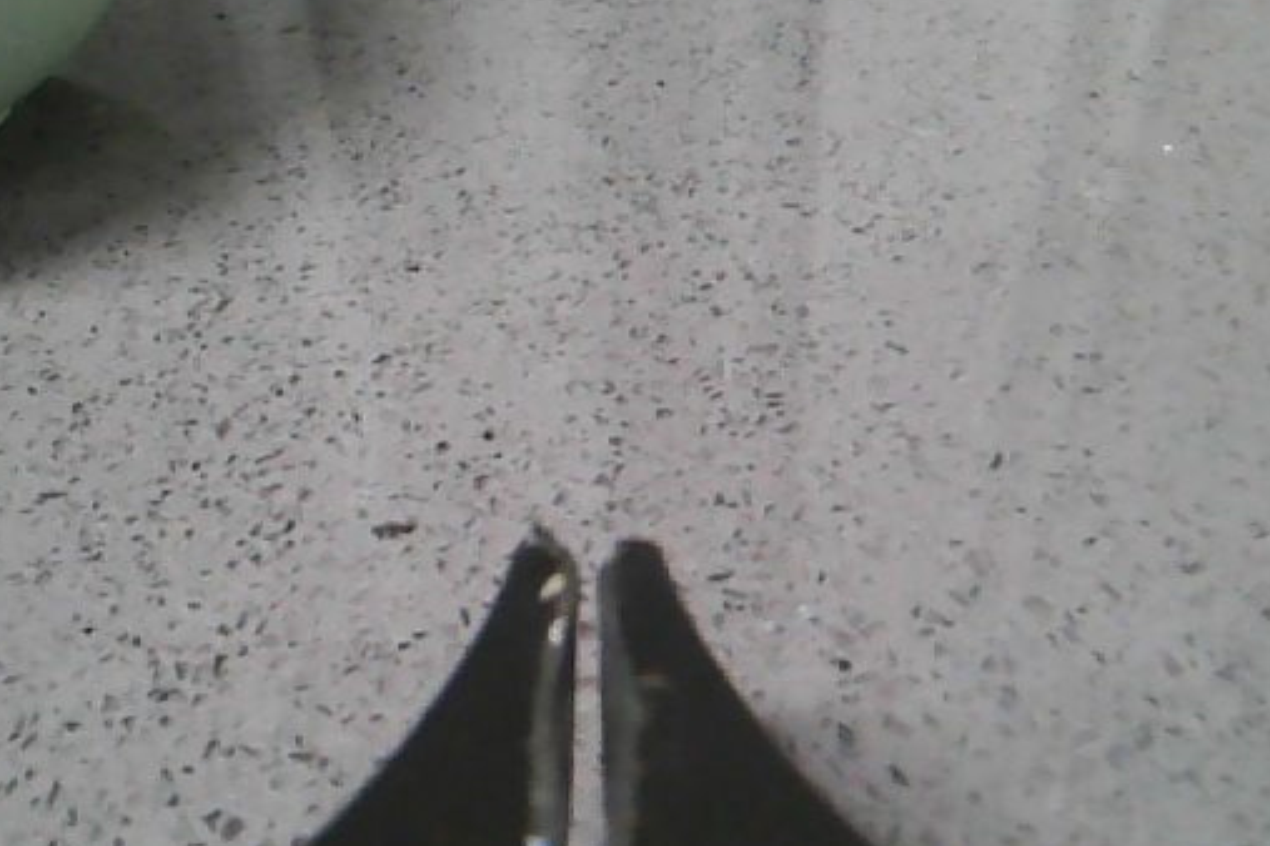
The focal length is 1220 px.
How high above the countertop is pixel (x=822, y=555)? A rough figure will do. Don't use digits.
zero inches

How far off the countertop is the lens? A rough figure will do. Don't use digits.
five inches

